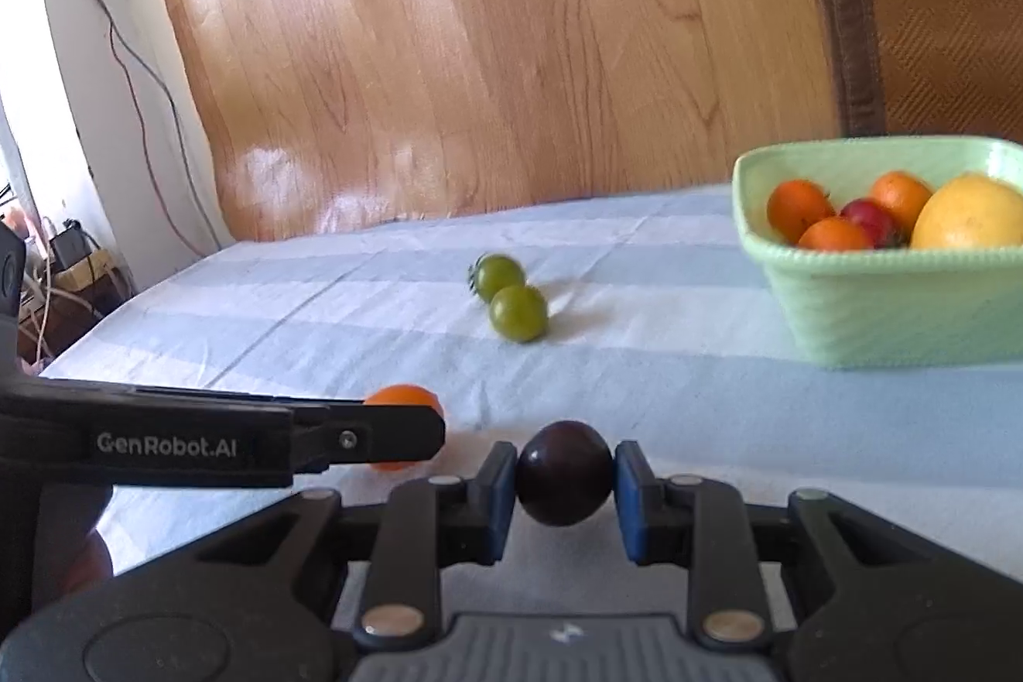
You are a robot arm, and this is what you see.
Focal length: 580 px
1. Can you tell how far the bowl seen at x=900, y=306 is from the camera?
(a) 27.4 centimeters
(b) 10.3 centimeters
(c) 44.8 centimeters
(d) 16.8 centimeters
(d)
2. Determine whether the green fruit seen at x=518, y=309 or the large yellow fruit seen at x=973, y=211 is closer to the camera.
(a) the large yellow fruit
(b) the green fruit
(a)
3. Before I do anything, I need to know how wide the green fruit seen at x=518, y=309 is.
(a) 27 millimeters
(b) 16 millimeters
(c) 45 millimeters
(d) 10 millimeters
(a)
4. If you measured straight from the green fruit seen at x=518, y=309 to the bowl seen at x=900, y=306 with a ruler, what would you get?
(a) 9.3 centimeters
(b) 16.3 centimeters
(b)
